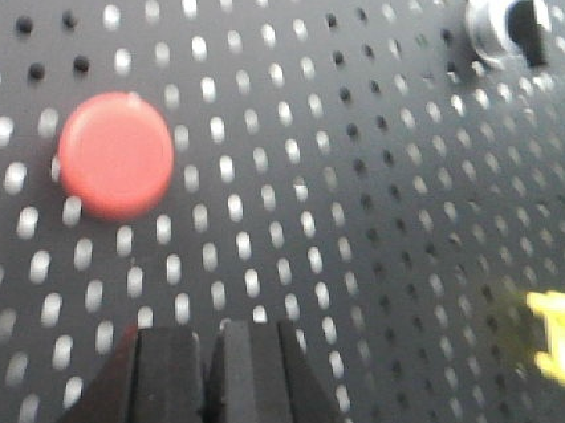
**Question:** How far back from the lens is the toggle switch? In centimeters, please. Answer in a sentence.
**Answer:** Measured from the camera, the toggle switch is 31 cm away.

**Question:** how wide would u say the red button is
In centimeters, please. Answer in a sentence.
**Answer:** Side to side, the width of the red button is about 4 cm.

